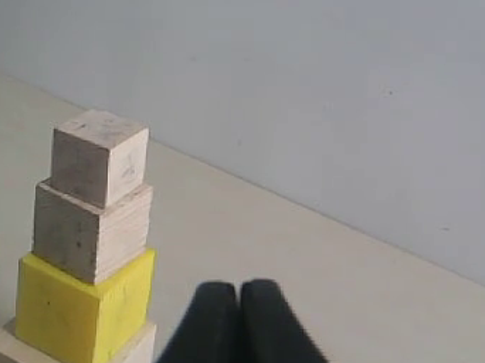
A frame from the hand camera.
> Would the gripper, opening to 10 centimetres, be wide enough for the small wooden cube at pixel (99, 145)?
yep
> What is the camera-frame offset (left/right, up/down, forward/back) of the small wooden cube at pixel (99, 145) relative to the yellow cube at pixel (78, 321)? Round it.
right: 2 centimetres, then up: 11 centimetres, then back: 4 centimetres
